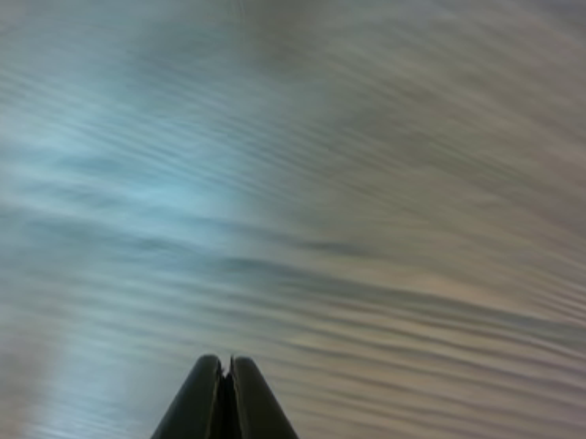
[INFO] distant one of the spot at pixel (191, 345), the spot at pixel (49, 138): the spot at pixel (191, 345)
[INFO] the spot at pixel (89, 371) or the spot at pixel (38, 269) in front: the spot at pixel (38, 269)
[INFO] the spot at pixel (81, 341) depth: 18.1cm
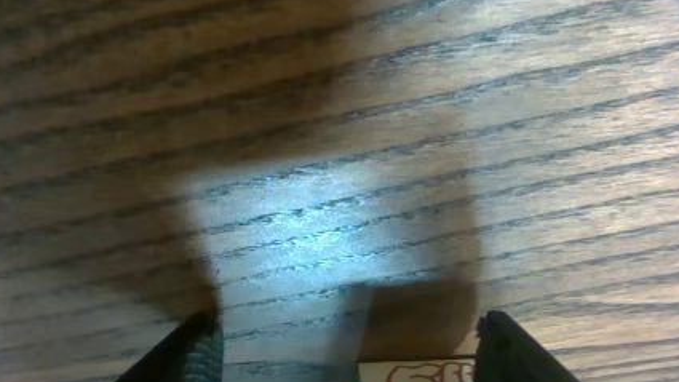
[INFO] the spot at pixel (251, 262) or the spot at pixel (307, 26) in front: the spot at pixel (307, 26)
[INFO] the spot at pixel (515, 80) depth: 7.8cm
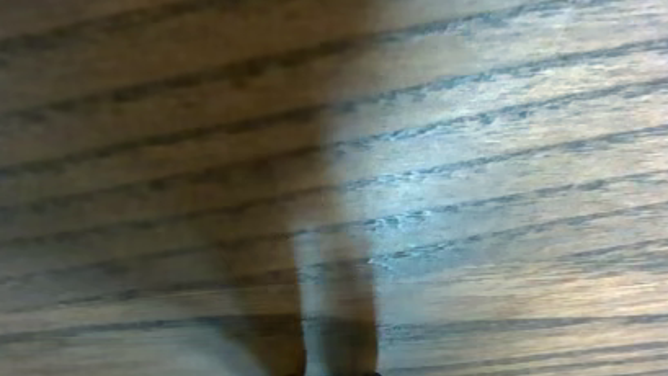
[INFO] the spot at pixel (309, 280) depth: 8.3cm
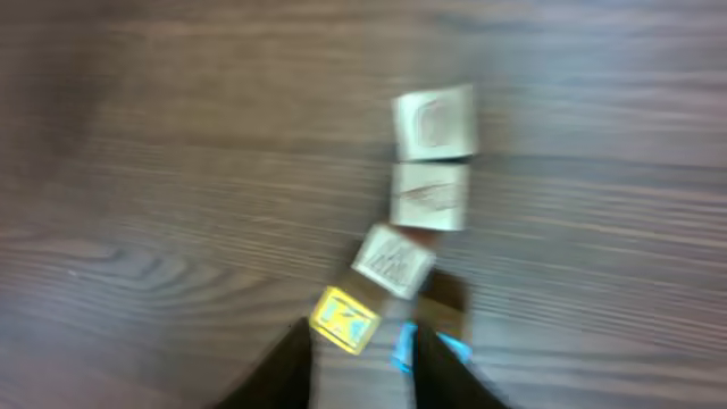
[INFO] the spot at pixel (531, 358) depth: 20.1cm
